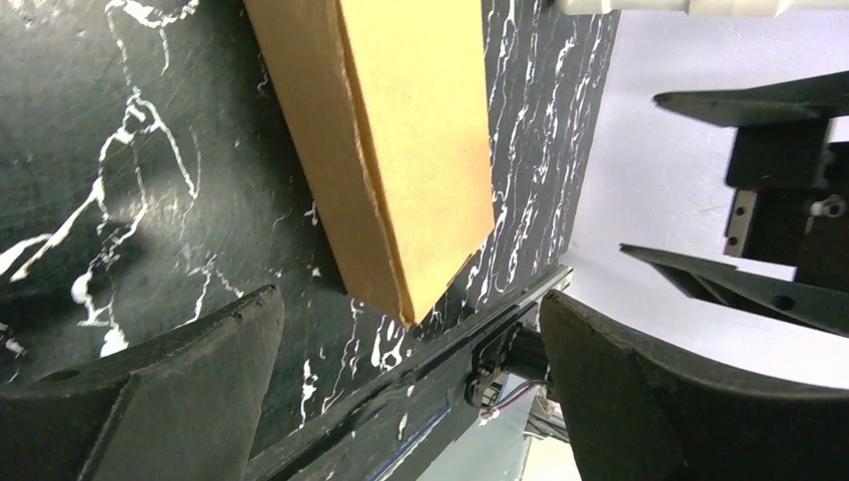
Is the cardboard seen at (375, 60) located at the right of the gripper, in this picture? (Y/N)
N
what depth is the cardboard at
15.2 cm
